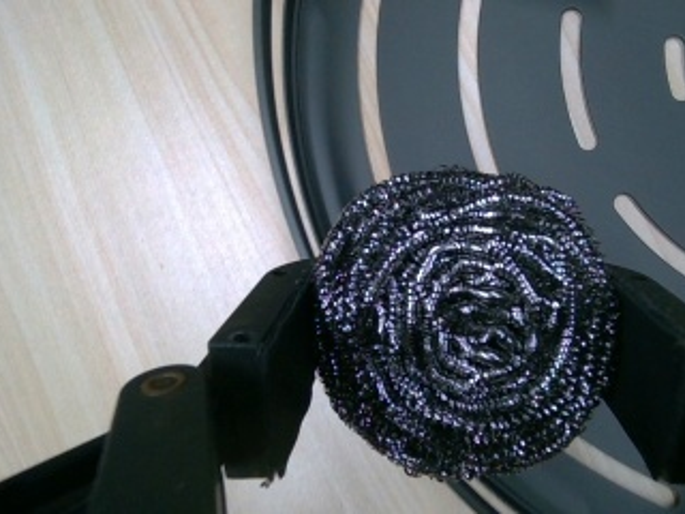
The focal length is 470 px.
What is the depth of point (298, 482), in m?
0.182
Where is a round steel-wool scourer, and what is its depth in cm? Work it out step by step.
Position in the image: (467, 305)
Endpoints: (460, 169), (475, 475)
Apparent size = √((475 - 460)² + (475 - 169)²) = 306 px
Real size ≈ 5.3 cm
Distance = focal length × real size / apparent size = 470 × 5.3 / 306 = 8.1 cm
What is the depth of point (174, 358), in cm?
18.6
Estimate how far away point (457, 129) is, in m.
0.184
